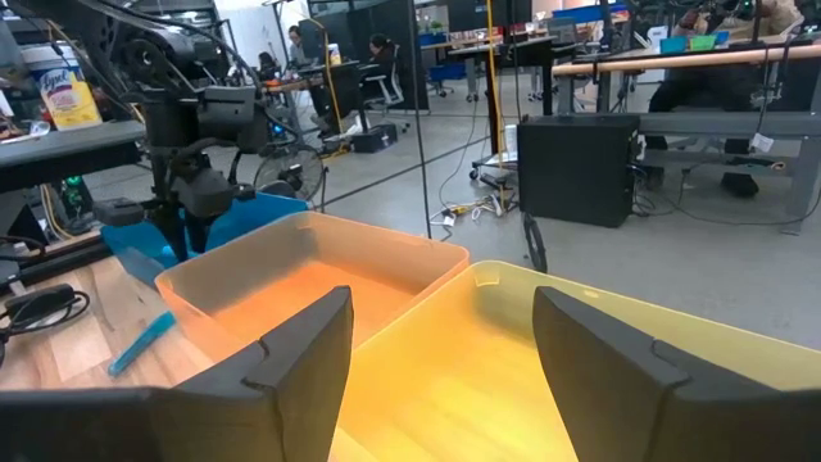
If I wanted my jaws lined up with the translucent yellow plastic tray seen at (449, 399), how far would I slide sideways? To be in line with the translucent yellow plastic tray seen at (449, 399), the fingertips should slide 2.0 cm to the right.
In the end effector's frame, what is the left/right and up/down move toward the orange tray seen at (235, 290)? The sideways and vertical offset from the gripper's axis to the orange tray seen at (235, 290) is 20.2 cm to the left and 16.6 cm down.
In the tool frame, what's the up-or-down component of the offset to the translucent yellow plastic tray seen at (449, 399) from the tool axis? In the gripper frame, the vertical correction needed to align with the translucent yellow plastic tray seen at (449, 399) is 16.0 cm down.
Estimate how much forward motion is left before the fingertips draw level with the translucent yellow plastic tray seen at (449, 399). In the pointing direction, the distance still to close between the jaws and the translucent yellow plastic tray seen at (449, 399) is 14.1 cm.
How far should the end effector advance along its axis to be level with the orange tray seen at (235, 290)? Moving straight along its axis, the tool tip reaches the level of the orange tray seen at (235, 290) after 31.5 cm.
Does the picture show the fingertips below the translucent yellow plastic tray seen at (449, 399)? No.
